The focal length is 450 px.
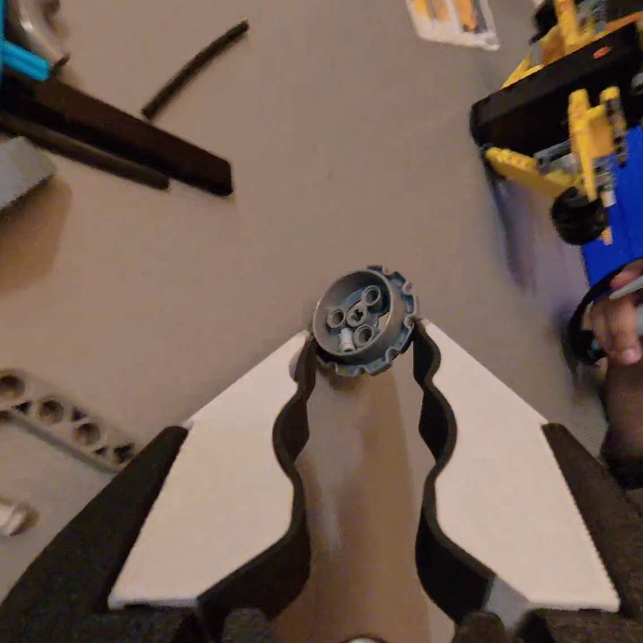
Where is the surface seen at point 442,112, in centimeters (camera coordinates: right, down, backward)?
(8.1, -13.0, -30.3)

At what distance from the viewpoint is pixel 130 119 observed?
4.91 inches

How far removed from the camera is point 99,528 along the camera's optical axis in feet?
0.239

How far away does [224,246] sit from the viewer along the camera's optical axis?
146 mm

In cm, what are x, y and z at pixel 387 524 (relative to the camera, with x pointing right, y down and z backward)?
(2.7, 8.1, -16.7)

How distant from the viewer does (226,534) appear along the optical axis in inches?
2.74

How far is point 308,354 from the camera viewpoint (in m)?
0.123

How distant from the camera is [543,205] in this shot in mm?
452

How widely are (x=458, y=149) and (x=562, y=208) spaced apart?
80 millimetres

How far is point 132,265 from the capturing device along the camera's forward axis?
12.3 centimetres

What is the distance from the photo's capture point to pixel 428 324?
0.130 meters

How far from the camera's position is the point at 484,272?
29.9cm

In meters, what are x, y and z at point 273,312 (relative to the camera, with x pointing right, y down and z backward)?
(-0.014, -0.001, -0.153)
